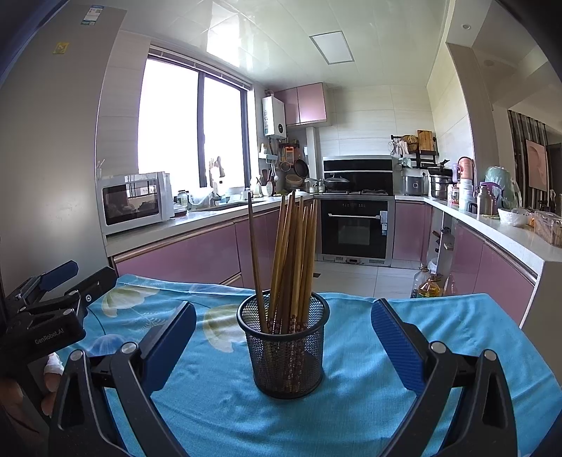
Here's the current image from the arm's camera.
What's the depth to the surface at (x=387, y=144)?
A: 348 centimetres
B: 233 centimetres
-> B: 233 centimetres
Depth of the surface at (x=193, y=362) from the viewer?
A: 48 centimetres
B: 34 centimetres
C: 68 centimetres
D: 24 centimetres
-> D: 24 centimetres
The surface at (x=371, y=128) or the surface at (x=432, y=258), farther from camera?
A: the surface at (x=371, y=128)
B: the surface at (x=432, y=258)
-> A: the surface at (x=371, y=128)
